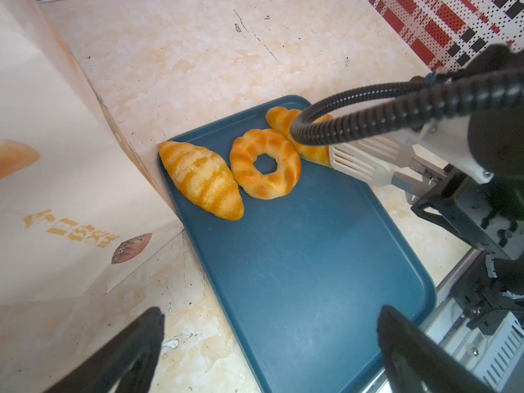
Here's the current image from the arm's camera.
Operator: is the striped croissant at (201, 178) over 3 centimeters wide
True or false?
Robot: true
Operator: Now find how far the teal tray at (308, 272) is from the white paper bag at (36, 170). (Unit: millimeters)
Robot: around 275 millimeters
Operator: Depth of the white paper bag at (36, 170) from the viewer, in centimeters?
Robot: around 9.7 centimeters
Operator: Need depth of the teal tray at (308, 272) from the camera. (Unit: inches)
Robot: around 11.7 inches
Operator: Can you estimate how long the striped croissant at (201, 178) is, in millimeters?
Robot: around 117 millimeters
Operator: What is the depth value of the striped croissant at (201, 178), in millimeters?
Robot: around 267 millimeters
